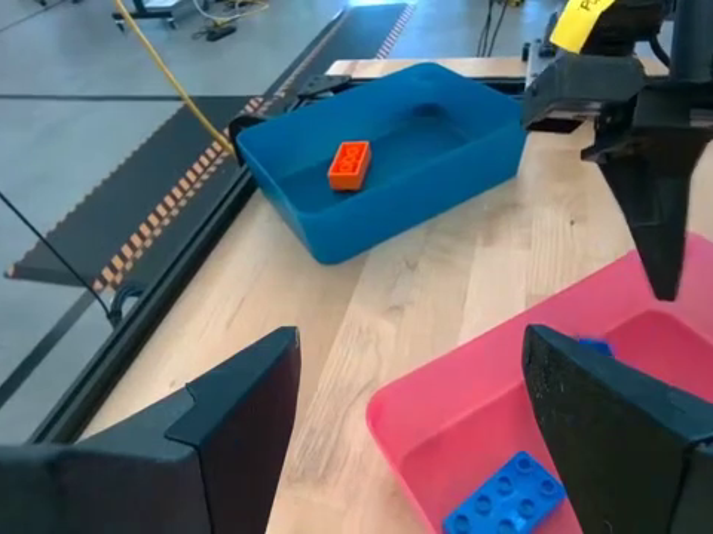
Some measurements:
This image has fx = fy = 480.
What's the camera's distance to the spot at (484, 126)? ~52.1 cm
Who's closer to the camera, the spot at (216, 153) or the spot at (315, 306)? The spot at (315, 306)
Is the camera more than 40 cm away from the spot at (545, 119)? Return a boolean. False
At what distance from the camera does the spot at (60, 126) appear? ~285.3 cm
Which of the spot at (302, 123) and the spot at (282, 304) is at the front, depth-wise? The spot at (282, 304)
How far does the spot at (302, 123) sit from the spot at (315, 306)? ~22.6 cm
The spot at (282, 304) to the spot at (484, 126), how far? ~29.5 cm
